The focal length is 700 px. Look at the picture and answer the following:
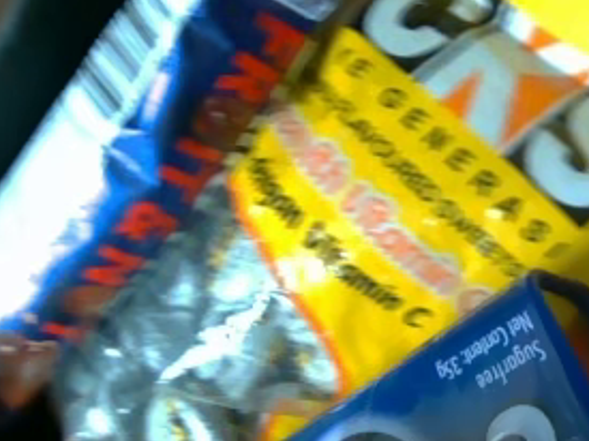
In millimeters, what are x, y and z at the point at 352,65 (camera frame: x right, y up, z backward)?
(9, 24, -112)

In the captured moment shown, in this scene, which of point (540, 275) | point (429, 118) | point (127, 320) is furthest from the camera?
point (127, 320)

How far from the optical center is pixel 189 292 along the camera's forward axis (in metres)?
0.122

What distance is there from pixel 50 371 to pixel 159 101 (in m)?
0.064

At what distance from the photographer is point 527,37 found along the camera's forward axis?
0.105 metres

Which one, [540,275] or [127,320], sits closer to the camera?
[540,275]

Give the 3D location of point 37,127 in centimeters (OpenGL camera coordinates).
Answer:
(-4.9, 1.8, -13.4)

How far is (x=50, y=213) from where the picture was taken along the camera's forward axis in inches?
4.59

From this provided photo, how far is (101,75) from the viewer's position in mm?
111

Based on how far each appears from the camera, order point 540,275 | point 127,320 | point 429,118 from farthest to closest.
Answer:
point 127,320
point 429,118
point 540,275

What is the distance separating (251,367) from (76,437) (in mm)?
47

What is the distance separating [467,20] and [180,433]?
8.4cm

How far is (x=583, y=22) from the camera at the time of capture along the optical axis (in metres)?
0.099

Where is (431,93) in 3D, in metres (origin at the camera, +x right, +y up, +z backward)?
(0.021, 0.019, -0.106)

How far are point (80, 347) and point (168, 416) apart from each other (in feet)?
0.082

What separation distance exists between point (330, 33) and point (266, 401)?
6.1cm

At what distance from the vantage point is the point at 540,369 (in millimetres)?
76

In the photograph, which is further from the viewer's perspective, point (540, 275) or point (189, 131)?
point (189, 131)

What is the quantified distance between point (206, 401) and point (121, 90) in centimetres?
5.4

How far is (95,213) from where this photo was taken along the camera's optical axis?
0.113 m

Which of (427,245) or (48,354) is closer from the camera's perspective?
(427,245)

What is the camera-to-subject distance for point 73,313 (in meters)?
0.126

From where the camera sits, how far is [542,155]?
9.7 cm
